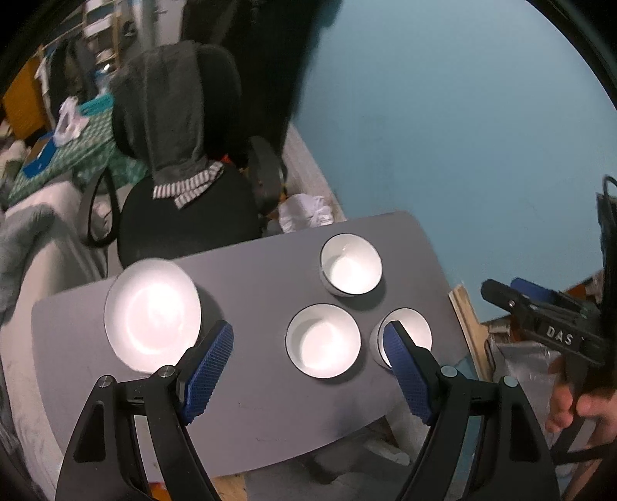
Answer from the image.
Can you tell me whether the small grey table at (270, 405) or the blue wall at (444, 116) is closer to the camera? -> small grey table
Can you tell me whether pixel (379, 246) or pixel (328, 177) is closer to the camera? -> pixel (379, 246)
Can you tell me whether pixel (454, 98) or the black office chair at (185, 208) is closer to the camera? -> pixel (454, 98)
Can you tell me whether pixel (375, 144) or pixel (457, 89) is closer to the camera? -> pixel (457, 89)
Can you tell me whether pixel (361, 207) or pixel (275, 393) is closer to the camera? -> pixel (275, 393)
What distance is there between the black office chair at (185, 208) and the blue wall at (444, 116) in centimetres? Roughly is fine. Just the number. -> 73
